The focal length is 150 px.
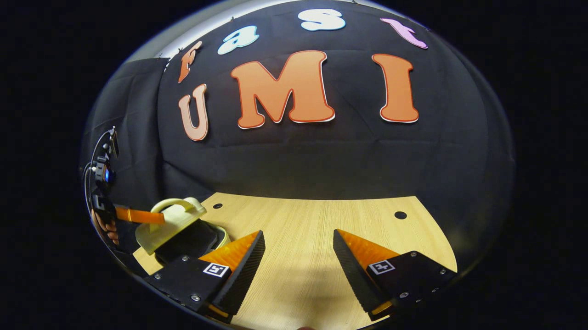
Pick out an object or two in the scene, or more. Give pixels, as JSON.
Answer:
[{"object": "suitcase lid", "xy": [167, 224]}]

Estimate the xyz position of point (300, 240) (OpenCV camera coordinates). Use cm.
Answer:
(1.3, 26.8, 43.2)

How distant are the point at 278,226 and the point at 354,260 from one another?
474 millimetres

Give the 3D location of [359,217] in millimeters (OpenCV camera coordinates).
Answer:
(240, 209, 493)

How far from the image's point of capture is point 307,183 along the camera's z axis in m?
0.606

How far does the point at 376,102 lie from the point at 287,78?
0.306 meters

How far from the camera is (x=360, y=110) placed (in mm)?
407

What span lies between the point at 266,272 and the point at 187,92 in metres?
0.971

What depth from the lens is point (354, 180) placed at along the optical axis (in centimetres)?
54.9

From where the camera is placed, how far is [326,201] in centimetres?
62.9

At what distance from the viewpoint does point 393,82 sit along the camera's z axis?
0.325 metres

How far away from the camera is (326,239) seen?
0.422 meters

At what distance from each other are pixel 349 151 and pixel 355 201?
0.264 metres

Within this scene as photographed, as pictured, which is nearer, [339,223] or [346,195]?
[339,223]

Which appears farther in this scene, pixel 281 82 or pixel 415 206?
pixel 415 206

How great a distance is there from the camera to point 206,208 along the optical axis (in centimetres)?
64.9

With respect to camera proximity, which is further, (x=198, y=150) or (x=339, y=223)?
(x=198, y=150)

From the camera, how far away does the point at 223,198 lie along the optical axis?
745 mm
